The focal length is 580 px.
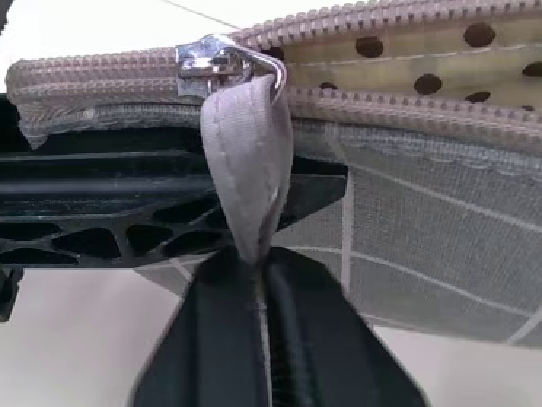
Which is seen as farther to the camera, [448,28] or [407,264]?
[407,264]

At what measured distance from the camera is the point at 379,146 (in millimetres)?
89

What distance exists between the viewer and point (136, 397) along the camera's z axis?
6.3cm

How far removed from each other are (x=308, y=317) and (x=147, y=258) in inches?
1.80

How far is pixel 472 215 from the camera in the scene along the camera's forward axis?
0.10 metres

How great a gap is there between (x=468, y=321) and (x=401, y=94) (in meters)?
0.07

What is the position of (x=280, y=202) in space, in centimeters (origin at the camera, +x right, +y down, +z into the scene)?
(0.1, 0.0, 9.1)

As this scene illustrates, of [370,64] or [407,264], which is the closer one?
[370,64]

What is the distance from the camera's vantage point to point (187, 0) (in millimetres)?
333

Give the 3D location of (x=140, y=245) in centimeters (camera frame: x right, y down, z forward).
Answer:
(-2.4, 0.8, 10.5)

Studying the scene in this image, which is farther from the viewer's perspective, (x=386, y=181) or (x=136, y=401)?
(x=386, y=181)

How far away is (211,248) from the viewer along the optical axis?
10.5 centimetres

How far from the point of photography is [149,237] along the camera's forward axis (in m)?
0.10

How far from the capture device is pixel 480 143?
85mm

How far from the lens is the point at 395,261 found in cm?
11.8

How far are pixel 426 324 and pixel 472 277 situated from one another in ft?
0.09

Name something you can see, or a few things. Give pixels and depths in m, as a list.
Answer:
- grid pouch (494,266): 0.110 m

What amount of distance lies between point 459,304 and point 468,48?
6.1cm
